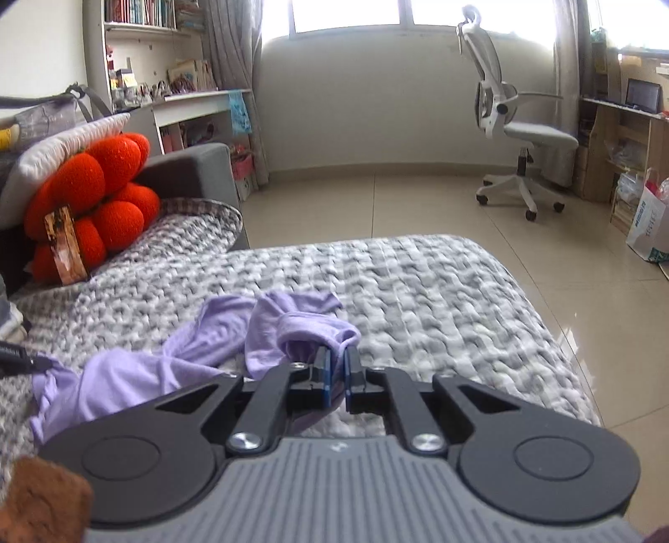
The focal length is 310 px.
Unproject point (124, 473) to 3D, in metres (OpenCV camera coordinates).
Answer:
(-0.040, 0.037, 0.040)

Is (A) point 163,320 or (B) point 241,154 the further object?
(B) point 241,154

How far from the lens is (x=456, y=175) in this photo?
1852 mm

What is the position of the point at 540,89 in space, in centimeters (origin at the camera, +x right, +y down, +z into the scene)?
(134.0, -123.9, 144.2)

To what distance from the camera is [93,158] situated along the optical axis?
0.420 meters

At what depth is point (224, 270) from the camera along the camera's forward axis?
0.372m

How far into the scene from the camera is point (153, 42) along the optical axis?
1149 mm

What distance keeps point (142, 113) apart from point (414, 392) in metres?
1.291

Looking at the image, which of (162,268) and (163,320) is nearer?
(163,320)

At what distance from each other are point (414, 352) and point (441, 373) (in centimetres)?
2.9

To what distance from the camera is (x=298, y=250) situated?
40.4cm

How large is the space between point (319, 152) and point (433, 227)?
1015 millimetres

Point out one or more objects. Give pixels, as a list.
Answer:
- lilac garment (167, 359)

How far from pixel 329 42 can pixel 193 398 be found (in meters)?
2.040

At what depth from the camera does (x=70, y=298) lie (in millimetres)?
353

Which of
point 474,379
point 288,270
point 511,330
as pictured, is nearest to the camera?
point 474,379

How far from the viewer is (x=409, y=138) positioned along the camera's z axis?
5.848 ft

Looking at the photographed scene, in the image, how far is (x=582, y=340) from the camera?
63.4 centimetres
